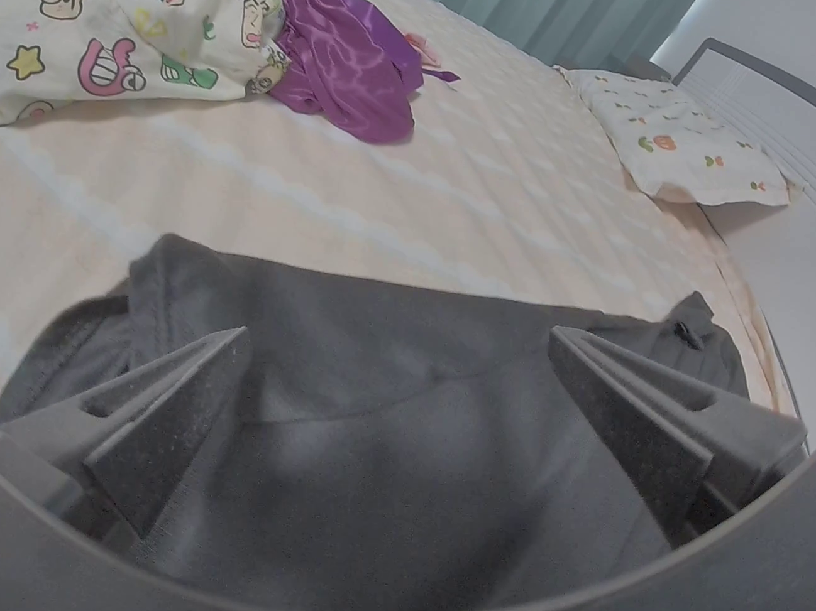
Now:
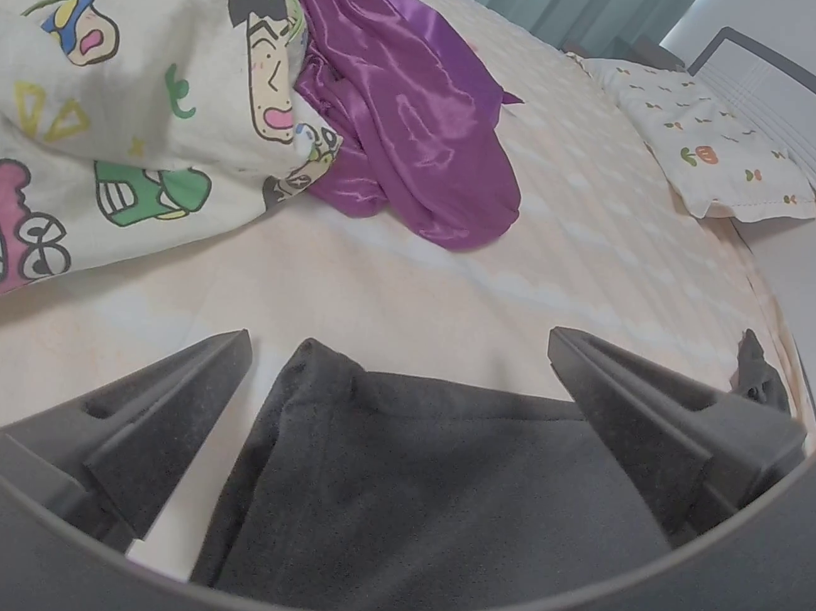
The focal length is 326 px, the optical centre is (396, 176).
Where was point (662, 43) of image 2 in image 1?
[652, 59]
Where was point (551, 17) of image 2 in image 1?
[546, 33]
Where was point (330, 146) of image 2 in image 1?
[281, 59]
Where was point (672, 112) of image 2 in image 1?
[640, 111]
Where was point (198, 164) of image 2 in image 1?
[213, 66]
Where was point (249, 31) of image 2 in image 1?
[245, 1]
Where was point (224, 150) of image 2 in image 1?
[226, 56]
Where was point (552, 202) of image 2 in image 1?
[464, 140]
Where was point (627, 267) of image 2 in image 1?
[532, 196]
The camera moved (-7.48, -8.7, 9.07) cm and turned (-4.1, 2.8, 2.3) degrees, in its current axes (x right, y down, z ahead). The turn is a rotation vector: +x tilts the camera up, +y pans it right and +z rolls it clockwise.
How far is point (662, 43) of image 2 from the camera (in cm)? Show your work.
Match in image 1: (652, 59)
Lens distortion: too large to triangulate
Estimated depth ≈ 108.6 cm
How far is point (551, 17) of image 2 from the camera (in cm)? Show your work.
Match in image 1: (546, 33)
Lens distortion: too large to triangulate
Estimated depth ≈ 119.8 cm
